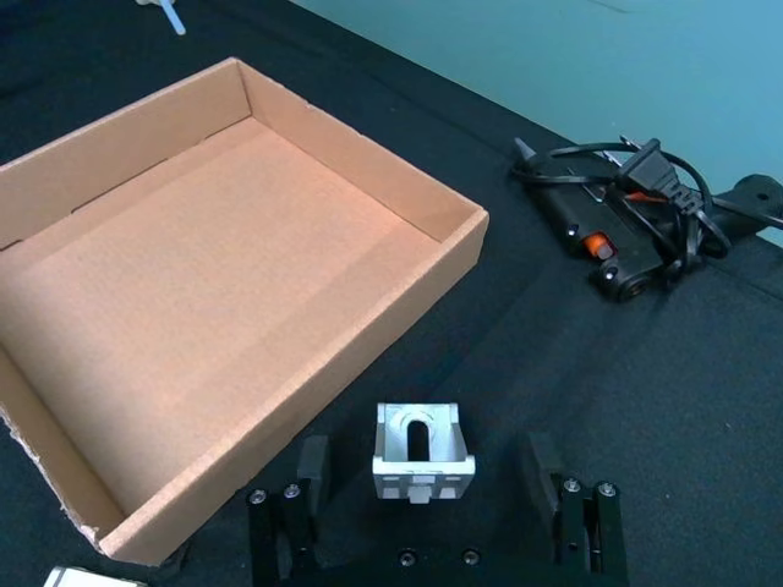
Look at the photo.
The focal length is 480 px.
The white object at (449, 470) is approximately 2.9 cm in width.
